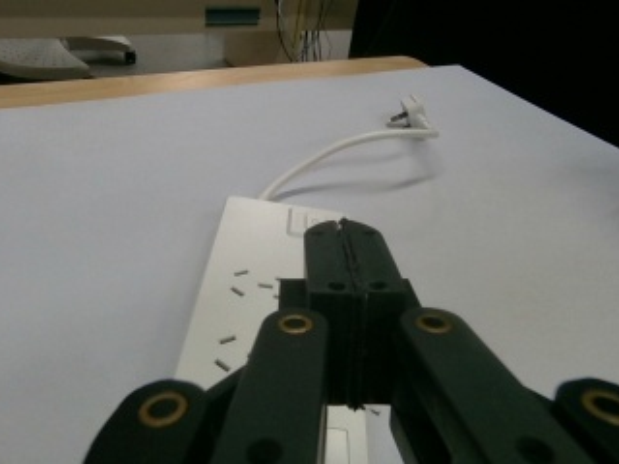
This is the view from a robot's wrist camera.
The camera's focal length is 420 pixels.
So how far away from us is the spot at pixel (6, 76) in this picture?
1467 mm

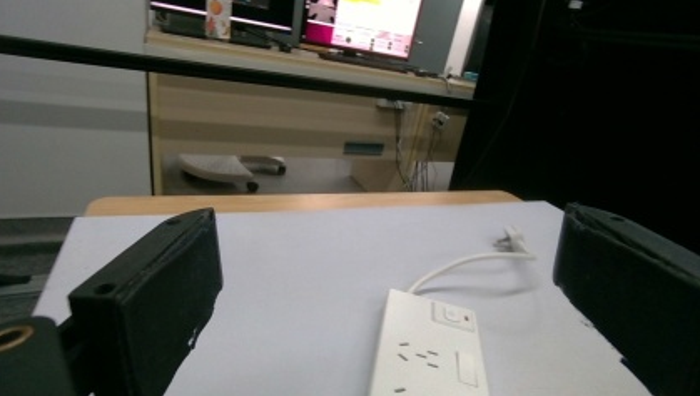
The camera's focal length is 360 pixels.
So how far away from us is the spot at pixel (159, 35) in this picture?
1149 mm

